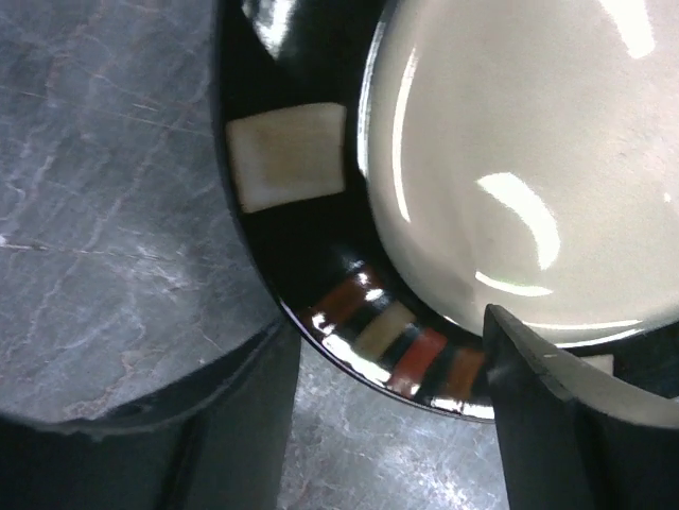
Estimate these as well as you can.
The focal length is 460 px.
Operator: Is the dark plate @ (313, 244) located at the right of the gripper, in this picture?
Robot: nope
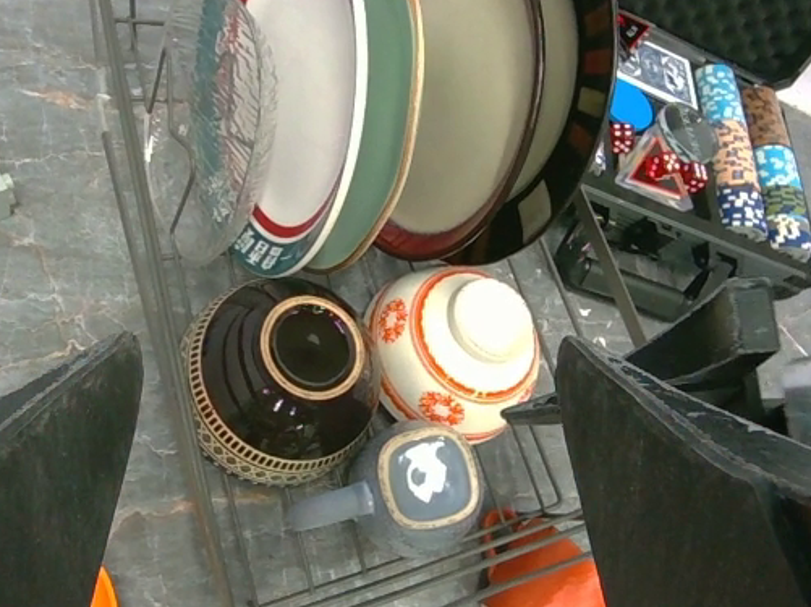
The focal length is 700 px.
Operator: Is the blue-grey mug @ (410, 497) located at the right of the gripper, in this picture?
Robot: yep
